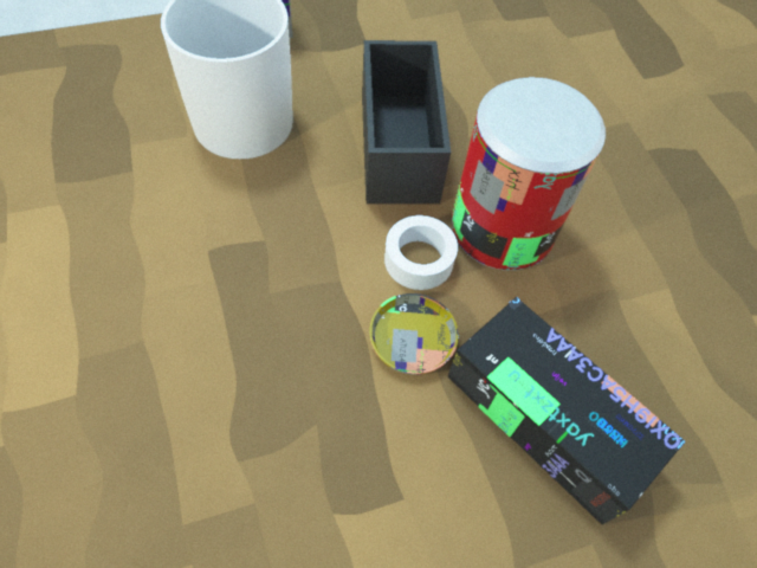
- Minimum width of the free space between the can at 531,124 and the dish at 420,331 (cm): 5
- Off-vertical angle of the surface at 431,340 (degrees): 90
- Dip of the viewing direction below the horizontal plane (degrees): 59
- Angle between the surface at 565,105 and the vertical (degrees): 90
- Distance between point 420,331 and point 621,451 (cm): 14
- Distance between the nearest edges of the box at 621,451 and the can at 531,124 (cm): 4
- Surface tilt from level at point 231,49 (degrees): 88
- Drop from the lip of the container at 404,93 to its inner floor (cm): 5
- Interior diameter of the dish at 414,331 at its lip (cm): 5
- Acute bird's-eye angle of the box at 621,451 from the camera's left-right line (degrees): 47
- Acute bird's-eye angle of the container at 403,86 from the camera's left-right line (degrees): 88
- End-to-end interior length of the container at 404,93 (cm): 10
